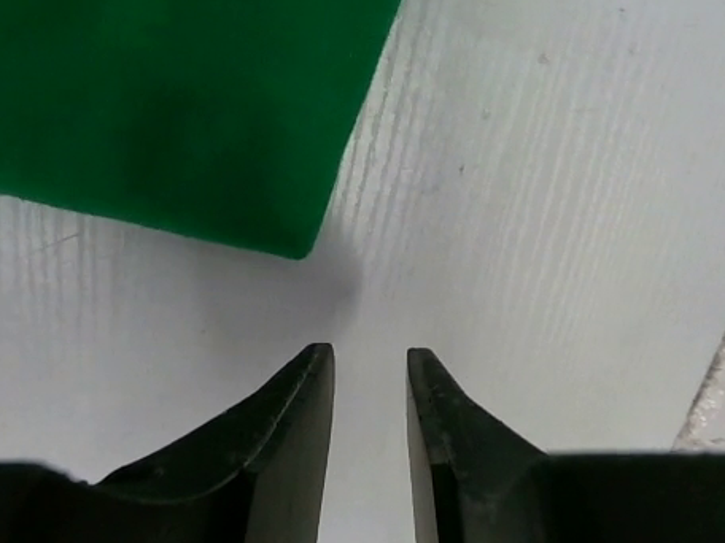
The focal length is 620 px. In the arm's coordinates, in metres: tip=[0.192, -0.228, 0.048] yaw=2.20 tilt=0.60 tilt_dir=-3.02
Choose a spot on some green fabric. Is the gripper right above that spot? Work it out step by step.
Green fabric: at (148, 61)
Going straight down, the gripper lands at: (341, 313)
Error right in the picture ~ -0.042 m
Error up in the picture ~ 0.068 m
Picture right, in the arm's axes = (cos(yaw), sin(yaw)) = (cos(2.20), sin(2.20)) = (-0.589, 0.808)
Picture up, in the arm's axes = (-sin(yaw), cos(yaw)) = (-0.808, -0.589)
Move = error right * picture right + error up * picture up = -0.042 * (-0.589, 0.808) + 0.068 * (-0.808, -0.589) = (-0.030, -0.074) m
Goal = tip + move = (0.192, -0.228) + (-0.030, -0.074) = (0.162, -0.302) m
Distance to move = sqrt((-0.030)**2 + (-0.074)**2) = 0.080 m
Lined up (within 0.02 m)? 0.080 >= 0.02, so no
